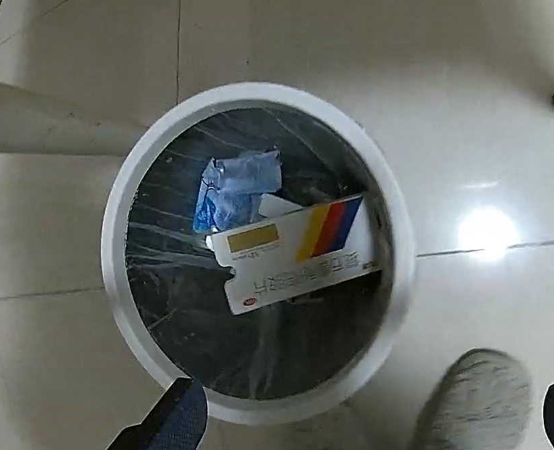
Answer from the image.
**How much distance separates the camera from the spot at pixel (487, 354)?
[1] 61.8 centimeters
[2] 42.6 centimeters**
[2]

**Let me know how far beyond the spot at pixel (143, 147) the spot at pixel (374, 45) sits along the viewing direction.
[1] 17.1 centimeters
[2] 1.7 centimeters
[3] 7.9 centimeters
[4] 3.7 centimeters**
[1]

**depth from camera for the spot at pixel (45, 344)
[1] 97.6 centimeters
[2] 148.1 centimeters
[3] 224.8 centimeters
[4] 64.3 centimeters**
[4]

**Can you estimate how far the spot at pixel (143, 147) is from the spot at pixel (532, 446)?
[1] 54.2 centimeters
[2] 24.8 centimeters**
[1]

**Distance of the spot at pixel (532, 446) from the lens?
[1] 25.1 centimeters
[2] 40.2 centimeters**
[2]

